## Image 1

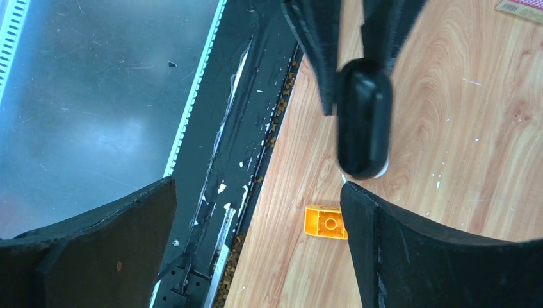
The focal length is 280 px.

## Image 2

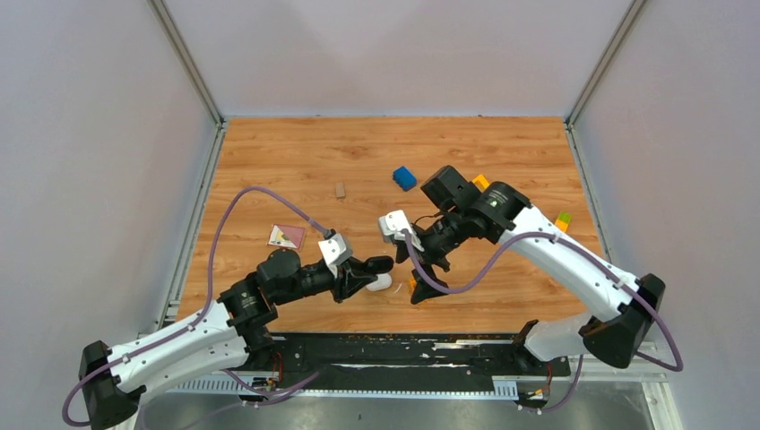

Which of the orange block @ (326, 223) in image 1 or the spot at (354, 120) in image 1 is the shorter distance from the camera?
It looks like the spot at (354, 120) in image 1 is nearer.
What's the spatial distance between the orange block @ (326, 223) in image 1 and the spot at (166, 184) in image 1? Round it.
My estimate is 0.23 m.
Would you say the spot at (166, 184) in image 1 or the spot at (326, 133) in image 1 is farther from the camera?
Looks like the spot at (326, 133) in image 1.
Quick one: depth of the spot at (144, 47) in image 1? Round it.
Looks like 0.42 m.
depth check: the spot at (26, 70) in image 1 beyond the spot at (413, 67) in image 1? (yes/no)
Yes
